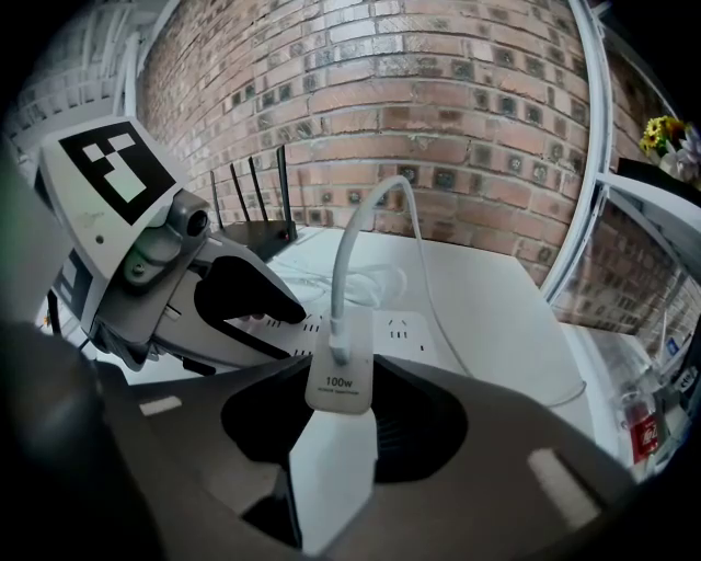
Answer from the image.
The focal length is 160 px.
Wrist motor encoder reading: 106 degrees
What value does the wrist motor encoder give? 106 degrees
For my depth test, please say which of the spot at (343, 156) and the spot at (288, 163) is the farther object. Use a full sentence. Seen from the camera, of the spot at (343, 156) and the spot at (288, 163) the further one is the spot at (288, 163).
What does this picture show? It shows two grippers working at a white table against a brick wall, one of them holding a white charger with a cable attached.
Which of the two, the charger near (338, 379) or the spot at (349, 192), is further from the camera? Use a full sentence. Between the charger near (338, 379) and the spot at (349, 192), the greater distance from the camera belongs to the spot at (349, 192).
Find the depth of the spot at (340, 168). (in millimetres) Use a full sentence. The spot at (340, 168) sits 364 mm from the camera.
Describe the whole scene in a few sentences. A gripper in the foreground holds a white charger marked 100w, with a white cable plugged into it, above a white surface. A second gripper with a black and white square marker is on the left, near a white power strip and a black device with antennas. Behind them is a brick wall, and there are flowers on a white shelf at the right.
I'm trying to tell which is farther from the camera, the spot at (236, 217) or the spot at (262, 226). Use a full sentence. Of the two, the spot at (236, 217) and the spot at (262, 226), the farther is the spot at (236, 217).
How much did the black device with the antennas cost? I can't tell its price from the photo.
